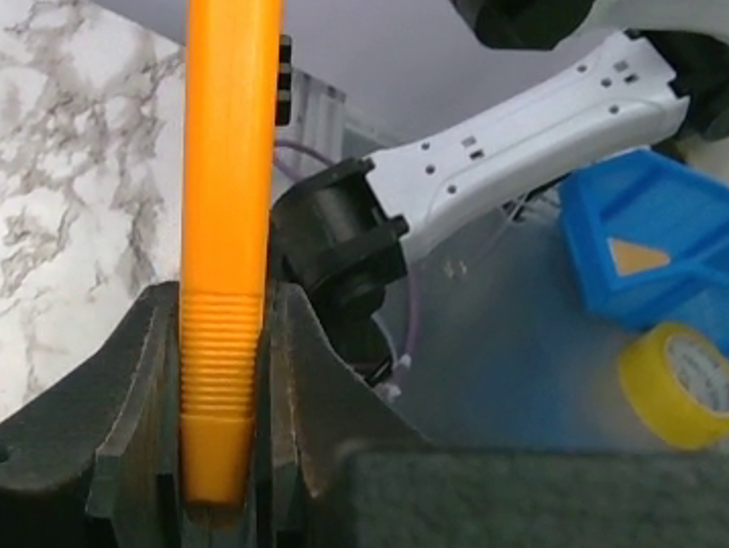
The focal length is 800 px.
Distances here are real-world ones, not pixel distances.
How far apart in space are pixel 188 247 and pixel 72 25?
24.62 inches

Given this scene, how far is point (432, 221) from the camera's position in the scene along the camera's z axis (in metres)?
0.49

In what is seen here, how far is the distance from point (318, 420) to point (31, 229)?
49.7 cm

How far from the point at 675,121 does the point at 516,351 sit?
29.3 centimetres

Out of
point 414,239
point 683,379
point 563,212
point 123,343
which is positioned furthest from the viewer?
point 563,212

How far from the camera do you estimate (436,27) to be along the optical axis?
2.481ft

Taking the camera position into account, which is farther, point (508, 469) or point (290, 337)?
point (290, 337)

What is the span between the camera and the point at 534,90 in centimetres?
51.1

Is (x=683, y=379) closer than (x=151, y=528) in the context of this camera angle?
No

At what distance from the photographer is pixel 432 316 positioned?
0.71 m

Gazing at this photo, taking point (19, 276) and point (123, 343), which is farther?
point (19, 276)

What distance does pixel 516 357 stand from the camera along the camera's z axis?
2.421ft

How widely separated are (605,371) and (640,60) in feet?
1.23

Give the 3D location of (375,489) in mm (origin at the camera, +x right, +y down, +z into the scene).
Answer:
(0, 9, 34)

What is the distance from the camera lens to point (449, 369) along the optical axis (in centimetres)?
67.9

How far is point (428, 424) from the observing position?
2.072 feet

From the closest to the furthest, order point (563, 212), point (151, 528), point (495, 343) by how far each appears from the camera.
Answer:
point (151, 528), point (495, 343), point (563, 212)

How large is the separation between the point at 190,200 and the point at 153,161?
53.4 centimetres

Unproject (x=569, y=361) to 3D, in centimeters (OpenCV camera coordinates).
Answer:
(18.6, 7.9, 77.6)

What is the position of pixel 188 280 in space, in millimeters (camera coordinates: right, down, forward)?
(-26, 1, 118)

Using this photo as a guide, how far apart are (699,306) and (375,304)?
17.13 inches

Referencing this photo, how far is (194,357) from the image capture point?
11.8 centimetres

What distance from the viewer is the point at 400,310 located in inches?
27.07
